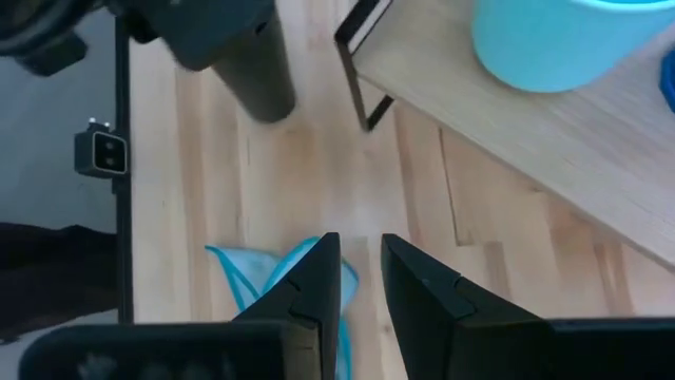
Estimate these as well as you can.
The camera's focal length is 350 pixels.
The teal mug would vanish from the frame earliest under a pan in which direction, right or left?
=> left
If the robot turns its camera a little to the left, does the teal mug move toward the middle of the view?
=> no
